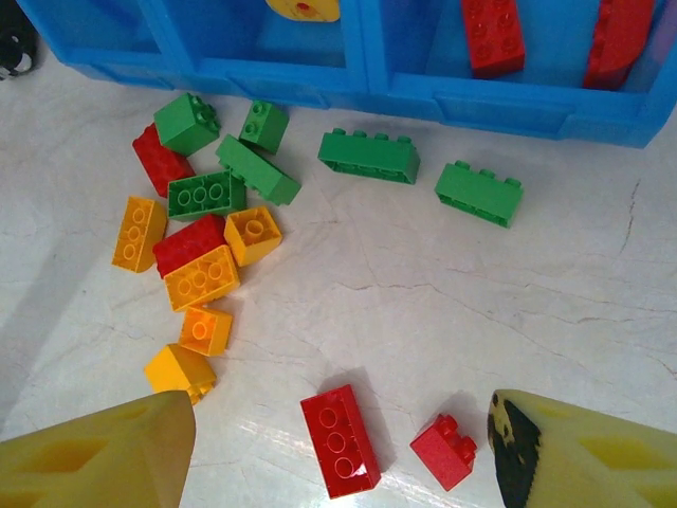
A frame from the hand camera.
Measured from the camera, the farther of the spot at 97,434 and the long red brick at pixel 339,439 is the long red brick at pixel 339,439.
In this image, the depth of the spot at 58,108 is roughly 45.2 centimeters.
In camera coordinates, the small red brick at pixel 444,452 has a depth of 23.5 centimeters.
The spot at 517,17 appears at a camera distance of 25.8 centimeters.
